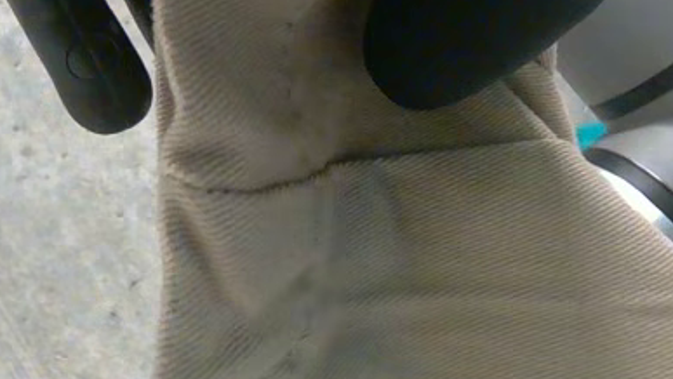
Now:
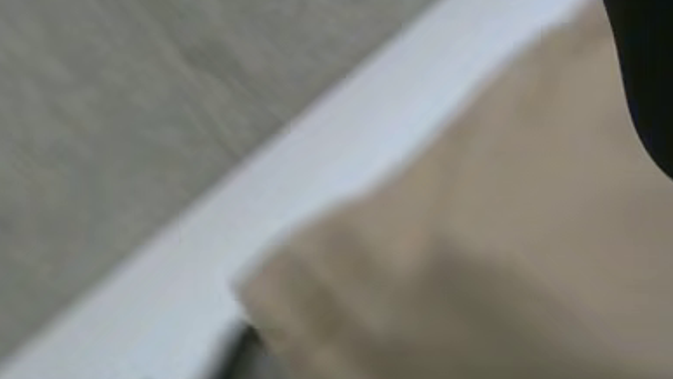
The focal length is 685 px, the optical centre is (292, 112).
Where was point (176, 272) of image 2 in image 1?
out of view
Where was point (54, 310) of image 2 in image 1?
out of view
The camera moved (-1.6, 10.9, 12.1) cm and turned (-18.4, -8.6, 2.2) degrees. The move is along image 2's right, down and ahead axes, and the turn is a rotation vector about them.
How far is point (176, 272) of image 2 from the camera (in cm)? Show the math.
Same point in image 1: out of view, so can't triangulate
Estimated depth ~ 53.2 cm
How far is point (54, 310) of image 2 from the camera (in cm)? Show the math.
Same point in image 1: out of view, so can't triangulate
Estimated depth ~ 61.0 cm
